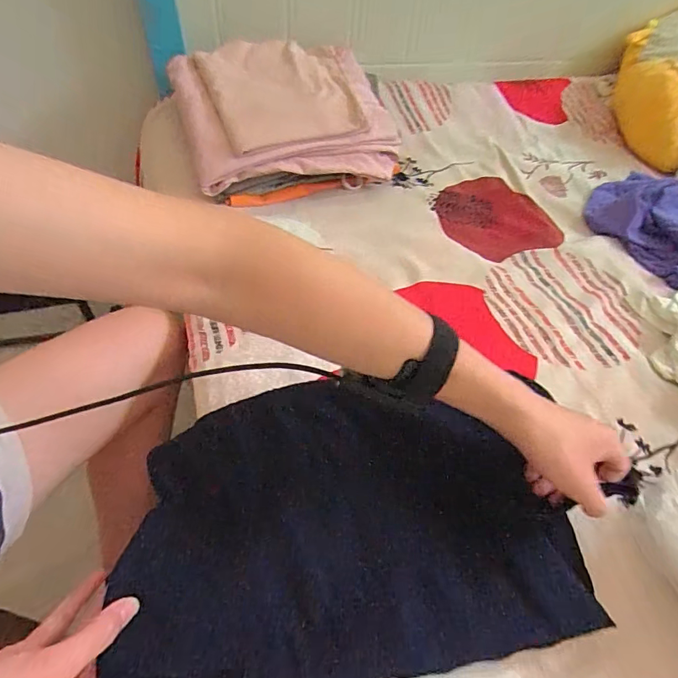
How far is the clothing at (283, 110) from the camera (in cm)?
75.4
